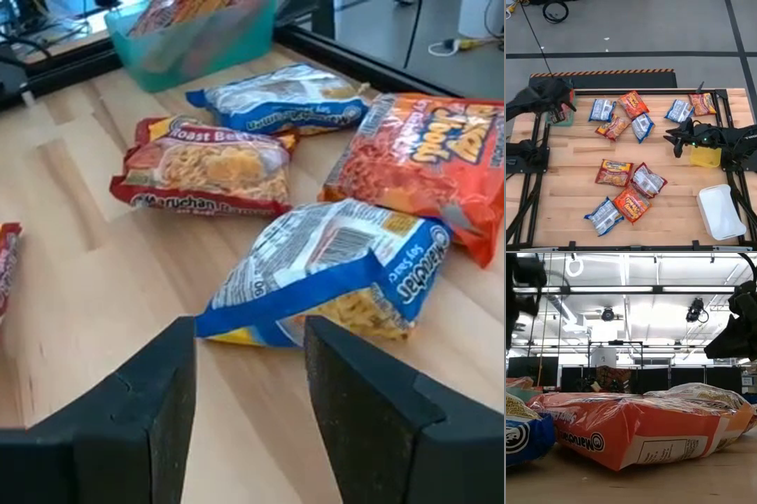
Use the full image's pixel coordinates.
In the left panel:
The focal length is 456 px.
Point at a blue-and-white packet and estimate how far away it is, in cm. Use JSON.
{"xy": [329, 273], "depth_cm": 21.5}
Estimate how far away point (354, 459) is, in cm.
7.9
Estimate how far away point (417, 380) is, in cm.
7.2
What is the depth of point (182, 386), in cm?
8.0
